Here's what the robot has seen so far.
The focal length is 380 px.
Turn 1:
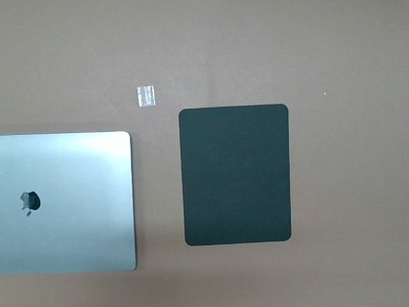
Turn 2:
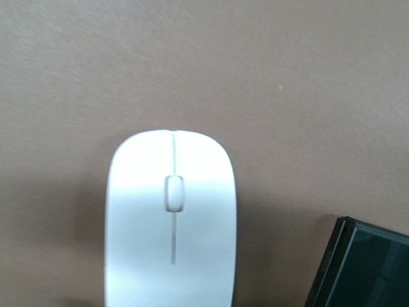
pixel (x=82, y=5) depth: 6.3in.
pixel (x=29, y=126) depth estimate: 6.2in.
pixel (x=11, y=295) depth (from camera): 6.4in.
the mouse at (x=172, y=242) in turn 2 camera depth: 6.0in.
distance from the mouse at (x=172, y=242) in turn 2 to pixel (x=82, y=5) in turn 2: 4.1in.
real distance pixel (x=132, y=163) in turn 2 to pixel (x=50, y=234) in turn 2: 2.1in.
